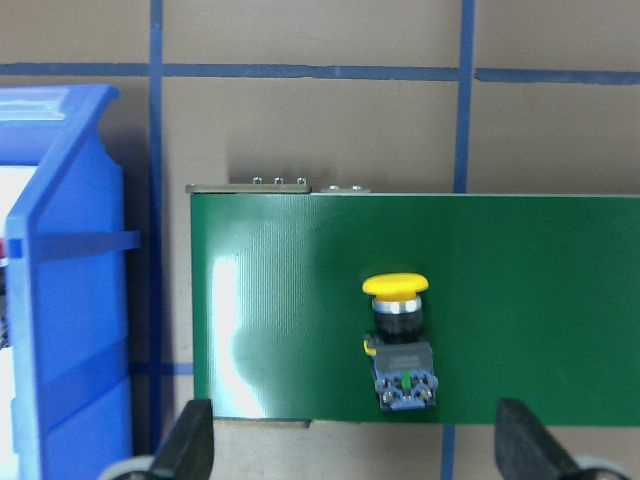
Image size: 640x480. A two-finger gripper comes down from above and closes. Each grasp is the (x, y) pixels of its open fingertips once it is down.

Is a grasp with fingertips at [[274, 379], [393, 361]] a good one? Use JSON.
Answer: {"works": false, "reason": "finger_hits_object"}

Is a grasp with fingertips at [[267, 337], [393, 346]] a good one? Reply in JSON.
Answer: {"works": false, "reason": "finger_hits_object"}

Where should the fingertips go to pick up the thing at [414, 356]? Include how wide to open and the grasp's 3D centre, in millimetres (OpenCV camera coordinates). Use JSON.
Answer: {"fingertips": [[348, 348], [443, 335]], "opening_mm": 62, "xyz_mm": [47, 65, 299]}

